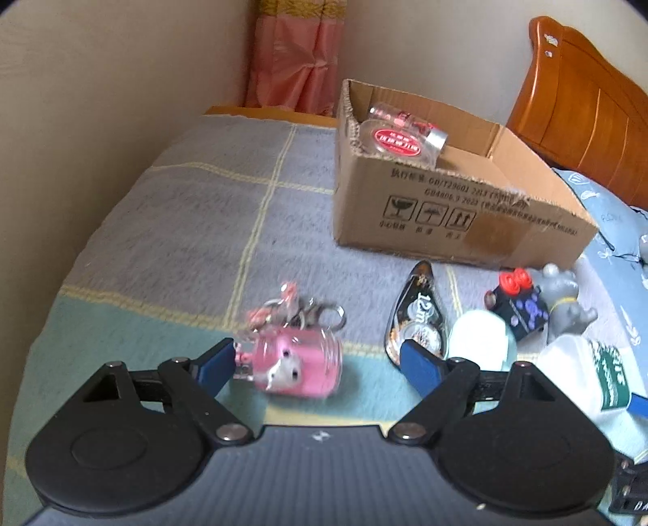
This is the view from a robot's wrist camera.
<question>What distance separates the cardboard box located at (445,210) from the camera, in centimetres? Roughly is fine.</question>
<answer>Close to 20 centimetres.</answer>
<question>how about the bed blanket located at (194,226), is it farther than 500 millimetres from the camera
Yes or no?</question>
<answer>No.</answer>
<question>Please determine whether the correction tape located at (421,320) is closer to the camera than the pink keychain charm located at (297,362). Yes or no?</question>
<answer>No.</answer>
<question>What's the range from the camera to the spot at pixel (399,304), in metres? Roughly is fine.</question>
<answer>Approximately 0.19 metres.</answer>
